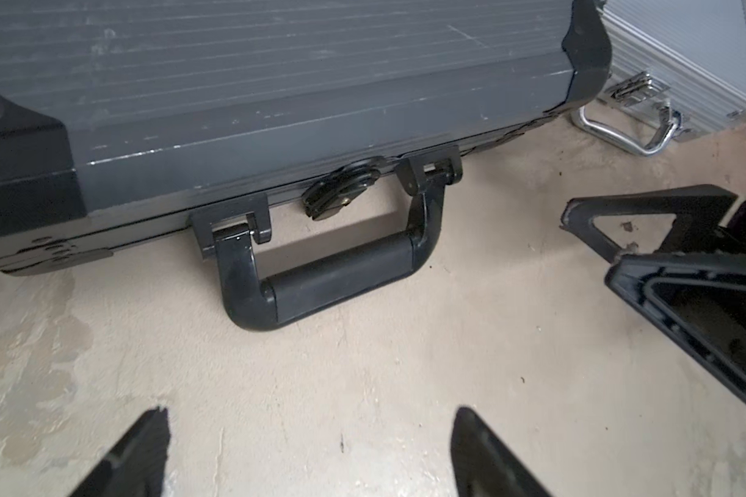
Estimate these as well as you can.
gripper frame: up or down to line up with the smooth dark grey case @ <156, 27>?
Up
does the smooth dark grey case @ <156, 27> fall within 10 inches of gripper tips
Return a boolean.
True
